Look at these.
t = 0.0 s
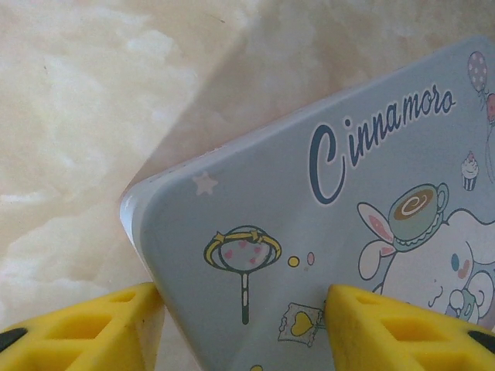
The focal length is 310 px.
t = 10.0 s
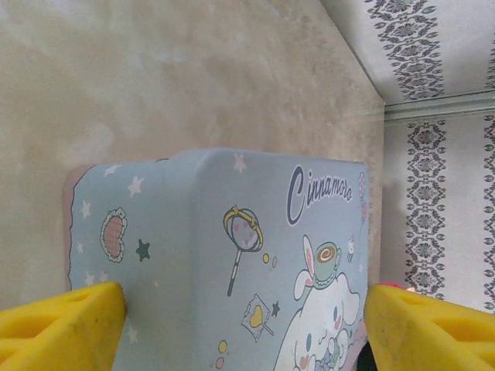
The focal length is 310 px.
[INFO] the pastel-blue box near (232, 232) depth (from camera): 3.5 in.
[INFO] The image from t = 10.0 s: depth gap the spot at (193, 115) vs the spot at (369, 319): 3.5 in.
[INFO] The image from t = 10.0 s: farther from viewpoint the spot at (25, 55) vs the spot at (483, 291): The spot at (483, 291).
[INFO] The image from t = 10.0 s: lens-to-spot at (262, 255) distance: 4.0 in.
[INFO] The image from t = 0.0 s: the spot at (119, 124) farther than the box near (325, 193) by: 1.6 in.
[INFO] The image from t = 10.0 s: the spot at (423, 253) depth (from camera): 24.7 in.
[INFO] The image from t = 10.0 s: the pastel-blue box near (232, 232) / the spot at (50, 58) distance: 3.9 in.
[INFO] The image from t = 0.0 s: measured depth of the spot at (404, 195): 4.4 in.
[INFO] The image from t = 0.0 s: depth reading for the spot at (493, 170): 5.5 in.
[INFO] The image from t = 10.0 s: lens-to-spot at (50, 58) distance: 4.6 in.
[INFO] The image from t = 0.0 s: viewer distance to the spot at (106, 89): 5.2 in.
